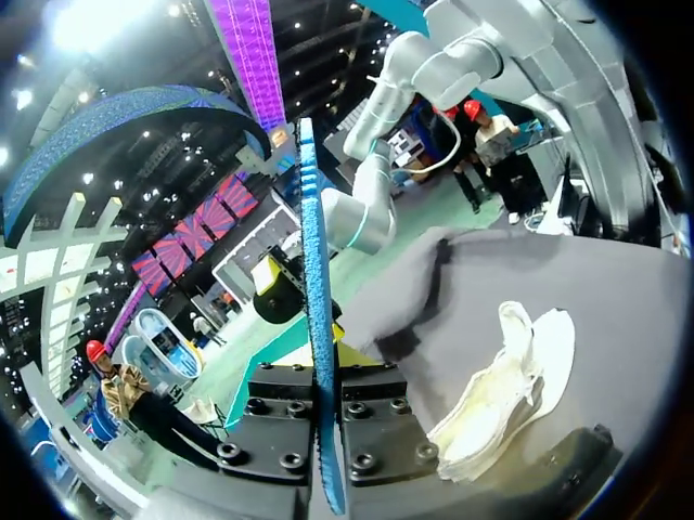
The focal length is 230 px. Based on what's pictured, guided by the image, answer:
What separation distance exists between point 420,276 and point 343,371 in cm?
70.6

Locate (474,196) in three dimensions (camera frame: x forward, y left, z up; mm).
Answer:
(2569, -1786, 832)

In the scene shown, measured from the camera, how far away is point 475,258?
57.1cm

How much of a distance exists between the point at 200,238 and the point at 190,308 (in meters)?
2.039

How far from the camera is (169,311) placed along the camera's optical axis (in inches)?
210.51

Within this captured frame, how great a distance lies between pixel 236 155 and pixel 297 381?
6877mm

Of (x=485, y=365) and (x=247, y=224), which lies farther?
(x=247, y=224)

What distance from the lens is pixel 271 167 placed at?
230.12 inches

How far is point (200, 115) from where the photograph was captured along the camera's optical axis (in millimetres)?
3486

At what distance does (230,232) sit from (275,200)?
156.1 cm

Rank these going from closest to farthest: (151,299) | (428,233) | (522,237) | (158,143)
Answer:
(522,237) < (428,233) < (158,143) < (151,299)

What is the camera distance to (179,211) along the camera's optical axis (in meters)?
5.463

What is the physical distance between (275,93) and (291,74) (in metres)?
0.745

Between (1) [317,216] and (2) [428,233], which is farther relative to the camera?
(2) [428,233]

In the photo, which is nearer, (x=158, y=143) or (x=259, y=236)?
(x=158, y=143)

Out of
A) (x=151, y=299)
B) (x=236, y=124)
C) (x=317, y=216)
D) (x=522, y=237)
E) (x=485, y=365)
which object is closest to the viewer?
(x=317, y=216)

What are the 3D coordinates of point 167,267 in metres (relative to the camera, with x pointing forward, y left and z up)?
(5.345, 4.996, -0.215)

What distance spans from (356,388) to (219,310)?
6906mm

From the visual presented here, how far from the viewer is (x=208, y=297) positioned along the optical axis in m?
5.779

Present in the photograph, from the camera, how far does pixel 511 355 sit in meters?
0.208

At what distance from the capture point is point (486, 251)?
0.552m

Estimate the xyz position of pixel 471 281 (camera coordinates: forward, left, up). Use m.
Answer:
(0.518, -0.339, -0.055)

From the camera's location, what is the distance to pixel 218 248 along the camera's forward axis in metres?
5.809
